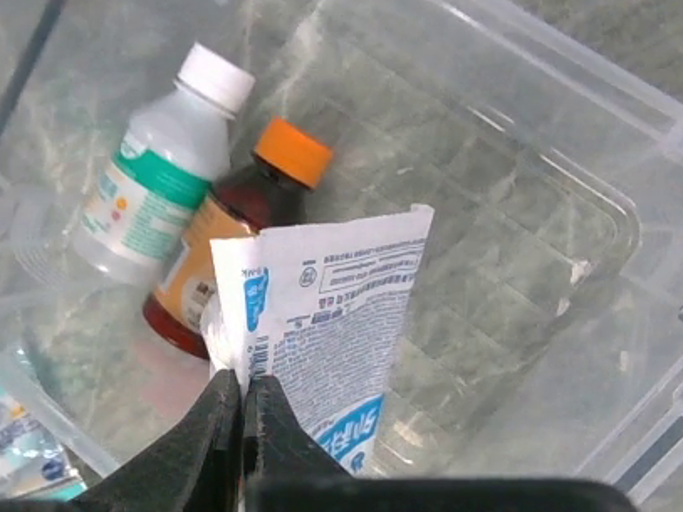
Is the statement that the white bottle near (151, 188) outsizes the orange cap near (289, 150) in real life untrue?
no
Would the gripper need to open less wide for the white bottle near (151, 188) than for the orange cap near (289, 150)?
no
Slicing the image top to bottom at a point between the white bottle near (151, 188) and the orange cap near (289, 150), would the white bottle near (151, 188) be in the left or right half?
left
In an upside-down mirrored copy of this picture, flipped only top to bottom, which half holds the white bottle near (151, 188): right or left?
left
